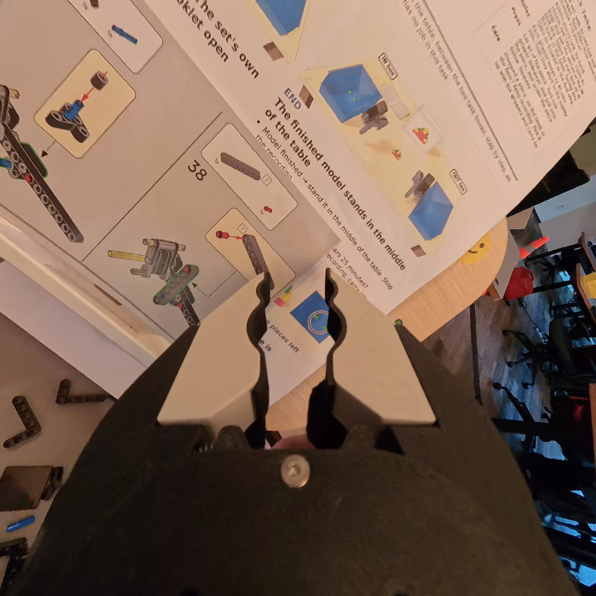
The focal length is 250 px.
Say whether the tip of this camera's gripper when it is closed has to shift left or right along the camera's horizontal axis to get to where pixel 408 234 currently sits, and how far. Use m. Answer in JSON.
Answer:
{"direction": "right", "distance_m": 0.068}

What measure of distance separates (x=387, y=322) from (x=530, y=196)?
92.8cm

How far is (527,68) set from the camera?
0.472ft

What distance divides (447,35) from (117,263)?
0.720 ft

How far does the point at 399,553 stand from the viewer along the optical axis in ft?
0.131

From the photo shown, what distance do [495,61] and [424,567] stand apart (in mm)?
220

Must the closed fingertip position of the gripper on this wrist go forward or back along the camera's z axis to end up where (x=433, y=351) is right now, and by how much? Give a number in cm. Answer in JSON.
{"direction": "forward", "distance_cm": 185.9}

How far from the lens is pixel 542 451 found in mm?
2548

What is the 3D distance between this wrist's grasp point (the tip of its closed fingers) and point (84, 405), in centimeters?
27.8

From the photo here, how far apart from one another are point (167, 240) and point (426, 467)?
15.4 cm

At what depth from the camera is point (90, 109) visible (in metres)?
0.122

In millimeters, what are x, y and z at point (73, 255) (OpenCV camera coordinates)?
(-127, -24, 141)

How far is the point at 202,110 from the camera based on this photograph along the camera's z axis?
0.128 meters

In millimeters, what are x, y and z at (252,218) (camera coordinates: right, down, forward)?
(-26, -46, 145)

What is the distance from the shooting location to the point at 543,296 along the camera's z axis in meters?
4.376

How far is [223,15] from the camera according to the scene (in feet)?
0.390

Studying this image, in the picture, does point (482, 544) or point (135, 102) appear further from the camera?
point (135, 102)

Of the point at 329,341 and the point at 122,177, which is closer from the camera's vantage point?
the point at 122,177

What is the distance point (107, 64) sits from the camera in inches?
4.65

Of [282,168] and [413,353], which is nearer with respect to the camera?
[413,353]

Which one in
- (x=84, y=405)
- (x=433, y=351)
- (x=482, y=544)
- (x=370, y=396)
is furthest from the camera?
(x=433, y=351)

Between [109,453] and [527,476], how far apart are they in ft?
11.053

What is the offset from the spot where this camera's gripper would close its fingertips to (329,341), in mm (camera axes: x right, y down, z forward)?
(21, 45, 22)

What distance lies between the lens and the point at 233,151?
0.440 ft

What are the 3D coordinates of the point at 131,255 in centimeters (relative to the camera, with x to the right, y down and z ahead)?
(-9.6, -2.5, 14.5)

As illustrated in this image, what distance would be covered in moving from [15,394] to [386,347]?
13.39 inches

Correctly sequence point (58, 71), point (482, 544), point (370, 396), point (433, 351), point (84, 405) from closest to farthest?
point (482, 544), point (370, 396), point (58, 71), point (84, 405), point (433, 351)
